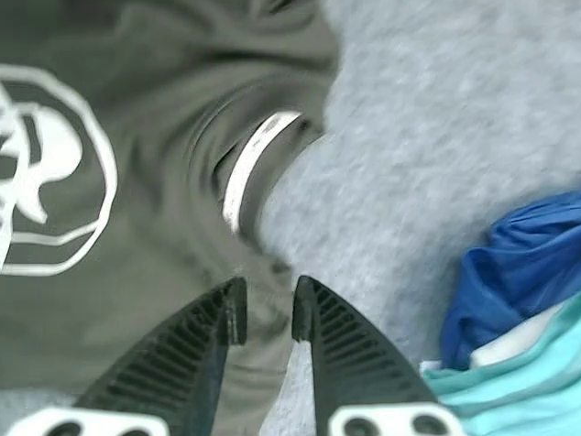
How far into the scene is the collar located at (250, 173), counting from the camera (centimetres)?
23.5 centimetres
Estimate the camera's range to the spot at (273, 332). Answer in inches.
10.0 inches
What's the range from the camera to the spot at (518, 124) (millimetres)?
238 millimetres
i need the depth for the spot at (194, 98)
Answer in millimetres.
224 millimetres
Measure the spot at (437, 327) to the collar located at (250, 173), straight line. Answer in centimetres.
14.9 centimetres
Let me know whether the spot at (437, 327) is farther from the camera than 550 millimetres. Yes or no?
no
